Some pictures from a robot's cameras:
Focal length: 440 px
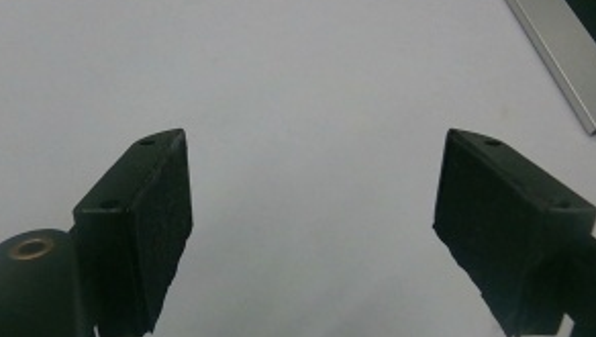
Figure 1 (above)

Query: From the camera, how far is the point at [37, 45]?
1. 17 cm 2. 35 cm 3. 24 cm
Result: 3.
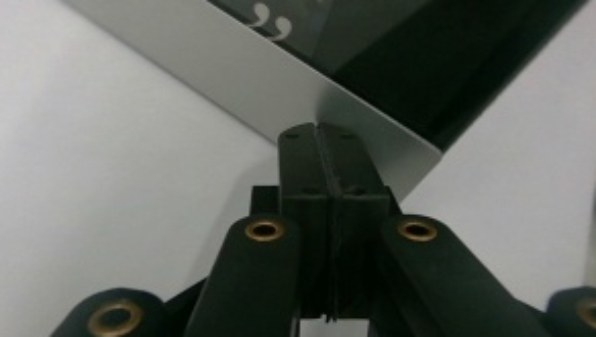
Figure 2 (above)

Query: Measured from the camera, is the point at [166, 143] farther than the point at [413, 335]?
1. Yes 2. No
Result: 1.
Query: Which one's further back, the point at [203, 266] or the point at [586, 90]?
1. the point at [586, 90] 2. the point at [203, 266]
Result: 1.
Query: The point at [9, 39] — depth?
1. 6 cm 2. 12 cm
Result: 2.
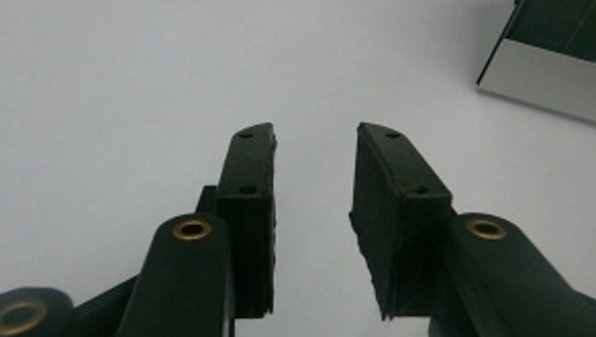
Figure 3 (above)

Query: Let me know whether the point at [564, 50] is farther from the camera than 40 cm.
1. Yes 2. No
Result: 2.
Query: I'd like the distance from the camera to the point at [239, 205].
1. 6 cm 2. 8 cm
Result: 2.
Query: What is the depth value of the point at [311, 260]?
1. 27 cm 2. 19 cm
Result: 2.
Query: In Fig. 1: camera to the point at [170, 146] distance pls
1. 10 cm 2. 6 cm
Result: 1.
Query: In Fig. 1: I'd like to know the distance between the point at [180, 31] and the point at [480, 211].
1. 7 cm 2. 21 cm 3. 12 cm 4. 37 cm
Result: 2.
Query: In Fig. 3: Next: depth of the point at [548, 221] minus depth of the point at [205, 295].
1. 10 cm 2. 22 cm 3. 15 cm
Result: 3.
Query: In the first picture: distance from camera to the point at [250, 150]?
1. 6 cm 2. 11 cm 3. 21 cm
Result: 3.
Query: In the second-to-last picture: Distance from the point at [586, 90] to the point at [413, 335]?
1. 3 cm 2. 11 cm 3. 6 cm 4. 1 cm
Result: 2.
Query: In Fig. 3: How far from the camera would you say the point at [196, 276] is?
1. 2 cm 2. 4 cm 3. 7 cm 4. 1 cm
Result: 3.
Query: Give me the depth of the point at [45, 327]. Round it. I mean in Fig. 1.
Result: 6 cm
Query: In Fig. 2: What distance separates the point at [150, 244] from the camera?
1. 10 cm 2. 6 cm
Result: 1.
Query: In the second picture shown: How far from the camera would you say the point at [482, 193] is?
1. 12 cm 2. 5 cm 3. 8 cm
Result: 1.
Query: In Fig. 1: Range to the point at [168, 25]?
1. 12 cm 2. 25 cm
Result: 2.
